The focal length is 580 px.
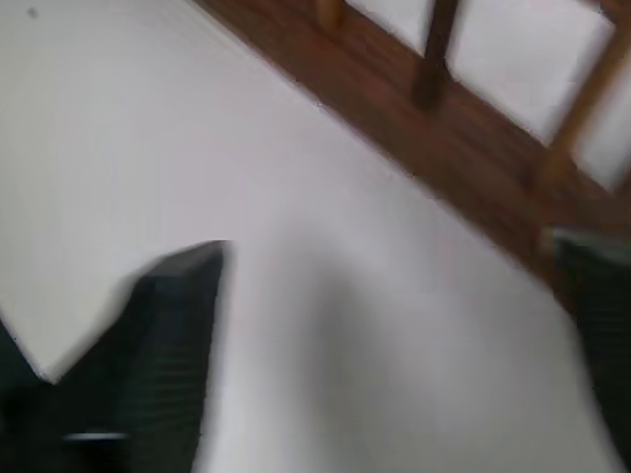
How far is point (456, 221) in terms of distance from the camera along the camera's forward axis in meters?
0.161

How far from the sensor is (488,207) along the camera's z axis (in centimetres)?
15.1

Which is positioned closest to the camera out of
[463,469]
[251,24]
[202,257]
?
[202,257]

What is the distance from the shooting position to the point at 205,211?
0.162 m

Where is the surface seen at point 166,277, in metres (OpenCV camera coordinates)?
(-0.021, 0.006, 0.081)

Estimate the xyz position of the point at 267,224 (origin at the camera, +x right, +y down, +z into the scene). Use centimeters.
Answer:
(-1.3, -0.3, 16.0)

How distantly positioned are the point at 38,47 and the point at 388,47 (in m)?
0.115

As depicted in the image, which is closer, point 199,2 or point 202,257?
point 202,257

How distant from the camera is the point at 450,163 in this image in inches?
5.98

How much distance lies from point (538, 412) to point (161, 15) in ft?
0.558

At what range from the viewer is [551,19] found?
0.633 ft

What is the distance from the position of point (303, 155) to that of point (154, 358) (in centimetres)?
11.1

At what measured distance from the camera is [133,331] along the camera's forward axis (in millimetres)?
71

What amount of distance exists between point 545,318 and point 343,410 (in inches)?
2.26

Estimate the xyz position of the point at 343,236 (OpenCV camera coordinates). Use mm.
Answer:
(8, 0, 159)

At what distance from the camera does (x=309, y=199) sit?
164 mm

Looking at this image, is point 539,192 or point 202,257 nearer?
point 202,257

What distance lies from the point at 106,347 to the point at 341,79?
0.114 m

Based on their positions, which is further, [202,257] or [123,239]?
[123,239]

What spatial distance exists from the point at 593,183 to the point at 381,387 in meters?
0.075

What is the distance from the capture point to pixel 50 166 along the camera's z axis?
17.1cm

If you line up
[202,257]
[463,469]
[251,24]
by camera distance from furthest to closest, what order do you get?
[251,24], [463,469], [202,257]

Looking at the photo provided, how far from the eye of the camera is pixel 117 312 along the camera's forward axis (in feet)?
0.246
